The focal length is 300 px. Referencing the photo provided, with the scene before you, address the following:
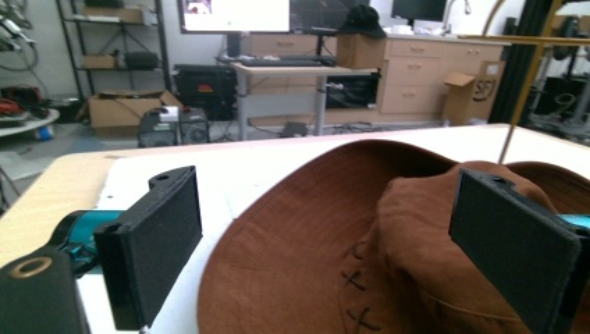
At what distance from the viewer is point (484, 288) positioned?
0.114 m

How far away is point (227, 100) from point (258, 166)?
2576 millimetres

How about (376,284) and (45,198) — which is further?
(45,198)

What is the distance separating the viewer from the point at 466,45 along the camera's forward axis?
3.097 metres

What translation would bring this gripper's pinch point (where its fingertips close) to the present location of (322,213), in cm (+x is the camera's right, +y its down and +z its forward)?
(1.6, 3.6, 17.0)

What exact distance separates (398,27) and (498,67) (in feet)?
3.384

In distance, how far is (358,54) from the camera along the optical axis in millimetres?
1641

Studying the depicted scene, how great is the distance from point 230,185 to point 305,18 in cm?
177.3

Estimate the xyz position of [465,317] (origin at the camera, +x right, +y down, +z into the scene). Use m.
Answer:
(0.063, 0.056, 0.111)

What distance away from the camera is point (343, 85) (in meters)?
2.958

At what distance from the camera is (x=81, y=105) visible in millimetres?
2658

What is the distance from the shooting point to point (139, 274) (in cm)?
6.4

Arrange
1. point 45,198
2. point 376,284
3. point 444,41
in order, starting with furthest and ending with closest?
point 444,41, point 45,198, point 376,284

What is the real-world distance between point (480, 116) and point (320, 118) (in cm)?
179.0

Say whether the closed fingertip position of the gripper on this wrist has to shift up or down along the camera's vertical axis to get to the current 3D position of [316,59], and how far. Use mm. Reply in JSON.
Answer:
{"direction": "up", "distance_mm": 665}

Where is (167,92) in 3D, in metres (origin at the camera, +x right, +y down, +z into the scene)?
(-1.101, -0.644, 2.602)

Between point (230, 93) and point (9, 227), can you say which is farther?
point (230, 93)

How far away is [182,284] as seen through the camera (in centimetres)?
22.3

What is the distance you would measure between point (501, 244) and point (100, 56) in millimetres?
3208

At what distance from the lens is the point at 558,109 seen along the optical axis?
3193mm

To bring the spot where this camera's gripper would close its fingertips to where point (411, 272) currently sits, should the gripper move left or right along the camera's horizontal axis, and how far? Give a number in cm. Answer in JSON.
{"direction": "right", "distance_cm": 4.4}

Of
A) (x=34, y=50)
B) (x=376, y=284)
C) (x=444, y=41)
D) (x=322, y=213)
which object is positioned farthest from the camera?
(x=444, y=41)

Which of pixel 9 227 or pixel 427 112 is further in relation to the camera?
pixel 427 112

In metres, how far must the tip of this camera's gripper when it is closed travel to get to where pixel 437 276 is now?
0.065

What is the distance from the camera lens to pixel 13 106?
2.110 m

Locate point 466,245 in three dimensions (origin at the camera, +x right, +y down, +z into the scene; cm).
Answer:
(5.1, 2.3, 8.9)

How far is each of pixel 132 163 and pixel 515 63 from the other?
152.3 cm
